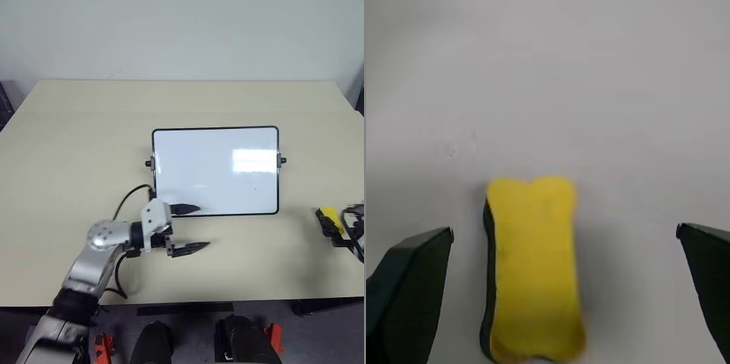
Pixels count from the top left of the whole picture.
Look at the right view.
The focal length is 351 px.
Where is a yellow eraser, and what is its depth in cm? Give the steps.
Pixel: (534, 265)
Opposite edges: (526, 182), (533, 358)
Span in the image = √((533 - 526)² + (358 - 182)²) = 176 px
Physical span ≈ 6.6 cm
Depth = focal length × physical span / span in the image = 351 × 6.6 / 176 = 13.2 cm
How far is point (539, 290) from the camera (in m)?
0.122
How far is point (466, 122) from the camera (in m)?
0.167
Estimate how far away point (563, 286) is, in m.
0.124
